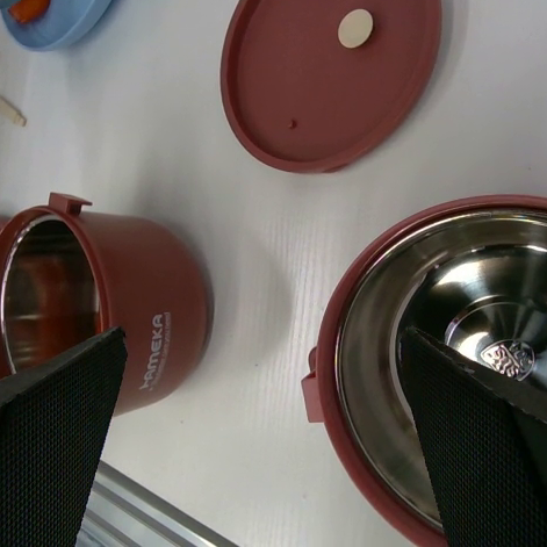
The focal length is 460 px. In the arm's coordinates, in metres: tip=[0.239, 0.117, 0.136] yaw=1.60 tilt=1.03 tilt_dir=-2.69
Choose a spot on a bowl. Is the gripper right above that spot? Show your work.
Bowl: pixel (525, 282)
Going straight down, the gripper lands at: (348, 320)
Gap right in the image ≈ 0.068 m
Gap up in the image ≈ 0.018 m
Image right, in the arm's axes = (cos(yaw), sin(yaw)) = (cos(1.60), sin(1.60)) = (-0.029, 1.000)
Image up, in the arm's axes = (-sin(yaw), cos(yaw)) = (-1.000, -0.029)
Move = gap right * image right + gap up * image up = 0.068 * (-0.029, 1.000) + 0.018 * (-1.000, -0.029) = (-0.020, 0.067) m
Target = tip + move = (0.239, 0.117) + (-0.020, 0.067) = (0.219, 0.184) m
Distance to move = sqrt((-0.020)^2 + 0.067^2) = 0.070 m
Lined up (within 0.02 m)? 0.070 >= 0.02, so no
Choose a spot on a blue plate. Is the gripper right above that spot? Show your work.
Blue plate: pixel (74, 13)
Going straight down, the gripper lands at: (348, 320)
Gap right in the image ≈ -0.289 m
Gap up in the image ≈ 0.262 m
Image right, in the arm's axes = (cos(yaw), sin(yaw)) = (cos(1.60), sin(1.60)) = (-0.029, 1.000)
Image up, in the arm's axes = (-sin(yaw), cos(yaw)) = (-1.000, -0.029)
Move = gap right * image right + gap up * image up = -0.289 * (-0.029, 1.000) + 0.262 * (-1.000, -0.029) = (-0.254, -0.297) m
Target = tip + move = (0.239, 0.117) + (-0.254, -0.297) = (-0.015, -0.180) m
Distance to move = sqrt((-0.254)^2 + (-0.297)^2) = 0.391 m
Lined up (within 0.02 m)? 0.391 >= 0.02, so no
